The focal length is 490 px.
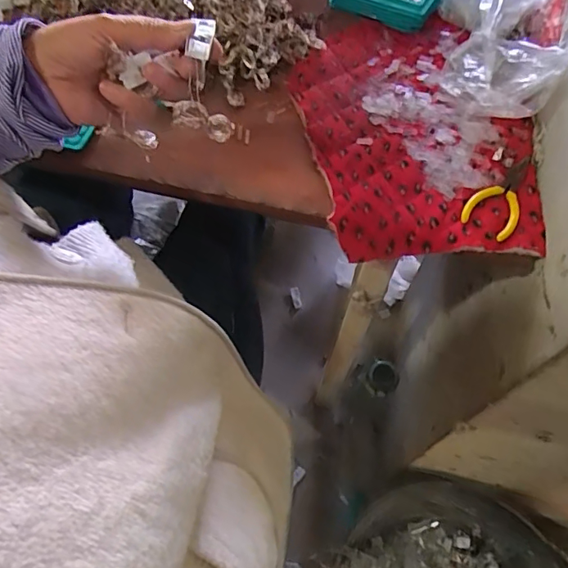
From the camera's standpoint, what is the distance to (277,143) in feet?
1.83

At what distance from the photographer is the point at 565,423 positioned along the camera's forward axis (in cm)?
55.4

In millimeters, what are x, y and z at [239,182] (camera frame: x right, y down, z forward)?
(-48, -110, 530)

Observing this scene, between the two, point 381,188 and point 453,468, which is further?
point 453,468

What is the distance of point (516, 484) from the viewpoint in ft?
2.67

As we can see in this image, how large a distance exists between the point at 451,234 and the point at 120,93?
0.33 m

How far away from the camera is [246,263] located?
0.73m

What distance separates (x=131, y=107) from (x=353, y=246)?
9.56 inches

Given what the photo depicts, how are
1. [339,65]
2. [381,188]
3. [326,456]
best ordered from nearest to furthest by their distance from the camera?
[381,188], [339,65], [326,456]

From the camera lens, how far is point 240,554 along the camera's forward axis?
379 mm

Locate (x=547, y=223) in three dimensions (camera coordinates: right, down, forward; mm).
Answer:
(266, -61, 496)

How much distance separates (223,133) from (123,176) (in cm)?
20.2

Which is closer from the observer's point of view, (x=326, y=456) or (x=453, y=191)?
(x=453, y=191)

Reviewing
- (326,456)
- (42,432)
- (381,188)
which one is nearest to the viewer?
(42,432)

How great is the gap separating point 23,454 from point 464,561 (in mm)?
933

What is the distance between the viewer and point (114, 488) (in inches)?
9.52

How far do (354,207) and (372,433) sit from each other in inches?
29.41

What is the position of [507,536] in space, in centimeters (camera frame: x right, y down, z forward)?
(39.1, 44.2, 86.2)

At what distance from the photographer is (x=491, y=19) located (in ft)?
1.75

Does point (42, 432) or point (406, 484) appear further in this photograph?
point (406, 484)

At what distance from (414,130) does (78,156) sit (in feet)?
1.23

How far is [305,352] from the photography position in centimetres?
122.8

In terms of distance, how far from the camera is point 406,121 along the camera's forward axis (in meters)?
0.57
